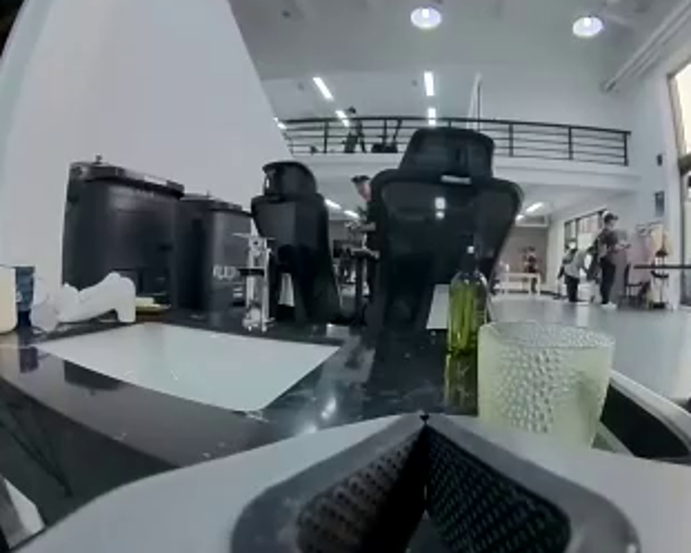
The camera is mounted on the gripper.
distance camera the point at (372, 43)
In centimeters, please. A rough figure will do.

About 456 centimeters.

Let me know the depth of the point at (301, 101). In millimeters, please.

It's about 5702 millimeters away.

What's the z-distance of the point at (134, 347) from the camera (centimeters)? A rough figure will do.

Roughly 45 centimeters from the viewpoint.

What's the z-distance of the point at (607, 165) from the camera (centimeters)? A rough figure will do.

Roughly 428 centimeters from the viewpoint.

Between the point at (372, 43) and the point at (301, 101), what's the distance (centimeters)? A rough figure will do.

~171 centimeters

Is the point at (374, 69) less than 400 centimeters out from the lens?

No.

